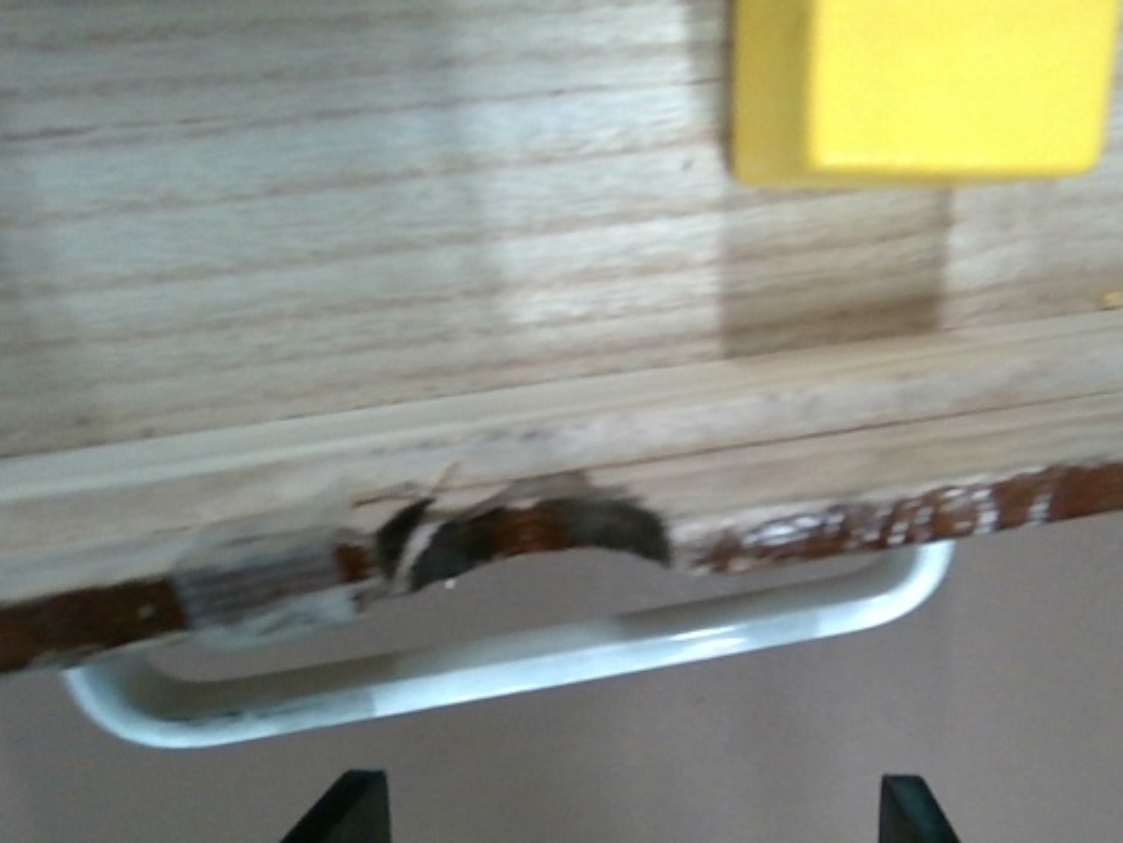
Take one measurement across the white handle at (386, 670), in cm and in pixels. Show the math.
Actual span ~ 15.8 cm
Edge pixels: (85, 712), (928, 595)
Span in pixels = sqrt((928 - 85)**2 + (712 - 595)**2) = 851 px
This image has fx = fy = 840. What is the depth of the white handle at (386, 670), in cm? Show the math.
Distance from the camera = focal length * actual span / span in pixels = 840 * 15.8 / 851 = 15.6 cm
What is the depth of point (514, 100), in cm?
15.7
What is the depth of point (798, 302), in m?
0.177
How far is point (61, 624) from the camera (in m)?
0.108
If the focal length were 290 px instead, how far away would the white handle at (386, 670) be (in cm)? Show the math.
Distance from the camera = focal length * actual span / span in pixels = 290 * 15.8 / 851 = 5.4 cm
